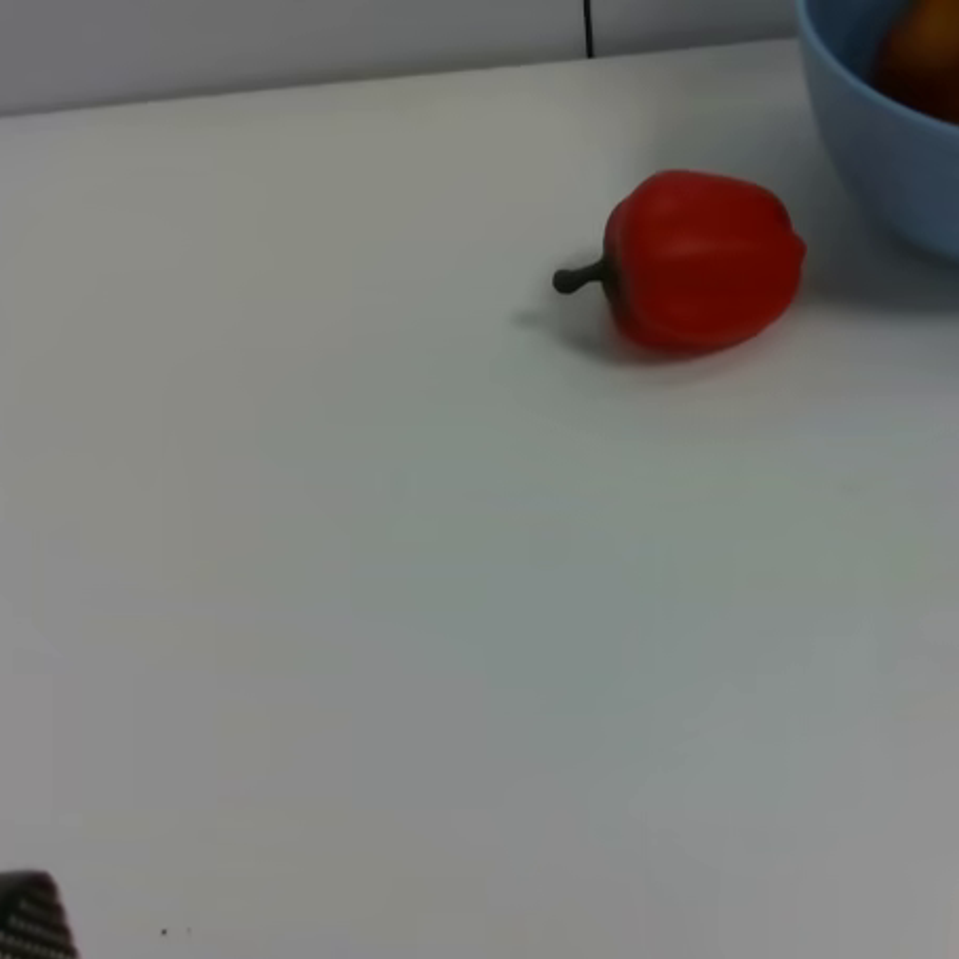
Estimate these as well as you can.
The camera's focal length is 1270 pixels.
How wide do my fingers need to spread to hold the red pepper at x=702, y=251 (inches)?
I'd estimate 2.8 in.
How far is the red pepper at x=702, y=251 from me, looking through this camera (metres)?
Depth: 0.474 m.
